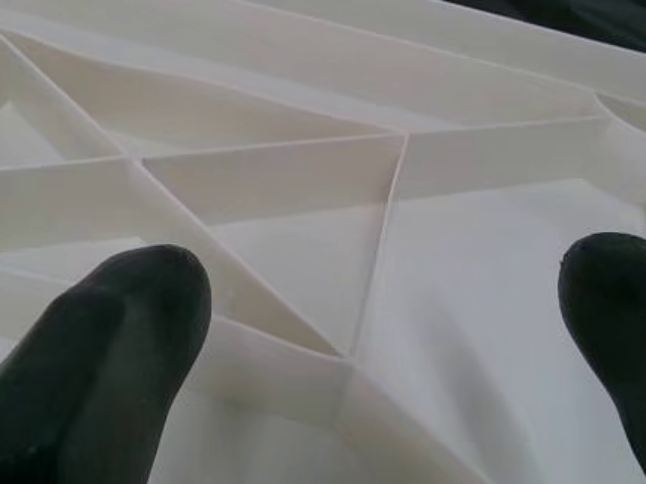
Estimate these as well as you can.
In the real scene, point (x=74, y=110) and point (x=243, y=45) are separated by 8.3 cm, point to point.
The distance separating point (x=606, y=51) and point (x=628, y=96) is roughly 2.2 cm.
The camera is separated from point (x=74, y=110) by 20.1 cm.
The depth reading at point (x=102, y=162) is 17.0 cm.
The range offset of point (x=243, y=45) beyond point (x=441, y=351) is 8.9 cm.
